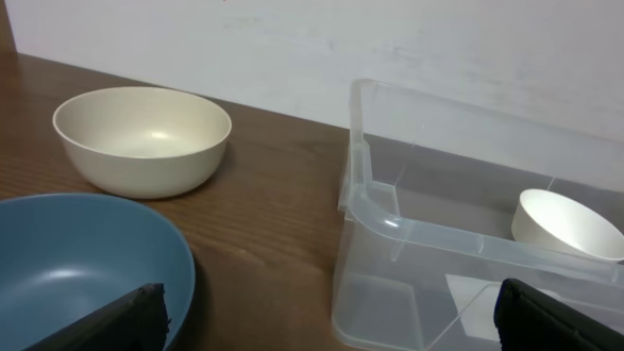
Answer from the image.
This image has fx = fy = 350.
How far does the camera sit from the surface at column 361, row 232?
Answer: About 196 millimeters.
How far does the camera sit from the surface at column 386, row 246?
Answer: About 191 millimeters.
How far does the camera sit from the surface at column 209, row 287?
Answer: About 280 millimeters.
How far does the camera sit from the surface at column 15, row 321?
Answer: About 230 millimeters.
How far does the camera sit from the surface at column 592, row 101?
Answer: About 527 millimeters.
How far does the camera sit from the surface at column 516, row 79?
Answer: About 524 millimeters.
